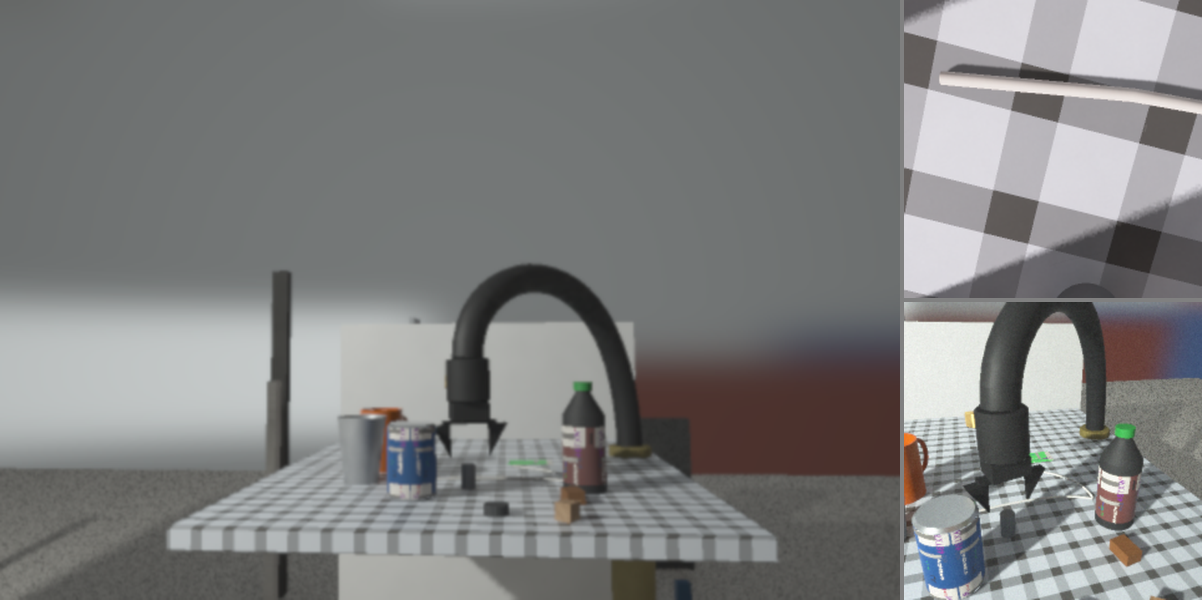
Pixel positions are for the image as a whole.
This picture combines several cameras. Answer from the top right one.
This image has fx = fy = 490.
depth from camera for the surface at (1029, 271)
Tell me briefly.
Depth: 6.5 inches.
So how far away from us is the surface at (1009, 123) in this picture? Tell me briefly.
I'd say 6.2 inches.
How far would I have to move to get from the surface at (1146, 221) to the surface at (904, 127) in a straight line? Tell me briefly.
Best guess: 3.3 inches.
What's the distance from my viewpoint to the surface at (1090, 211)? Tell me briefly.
The surface at (1090, 211) sits about 6.3 inches away.
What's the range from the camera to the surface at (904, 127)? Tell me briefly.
Around 6.3 inches.
